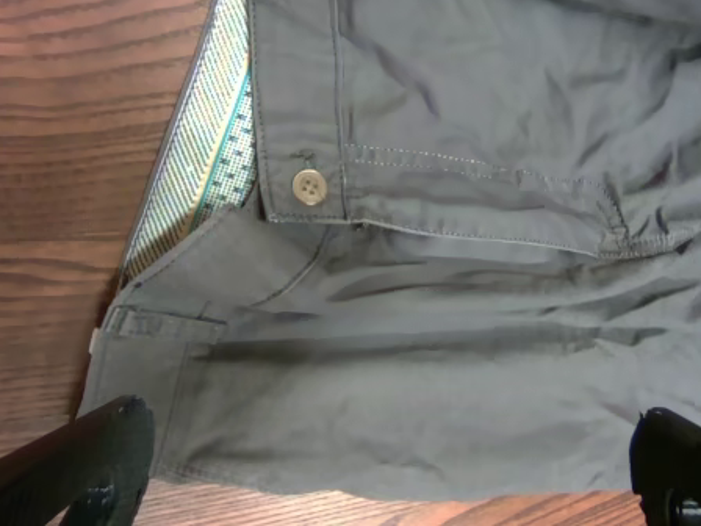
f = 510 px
Estimate the left/right move needed to align the gripper with the grey garment @ [556, 270]. Use inches.
3 inches to the right

What forward advance puts the fingertips level with the grey garment @ [556, 270], in inches?
7 inches

hmm, the little white button @ [309, 180]... left of my hand or right?
left

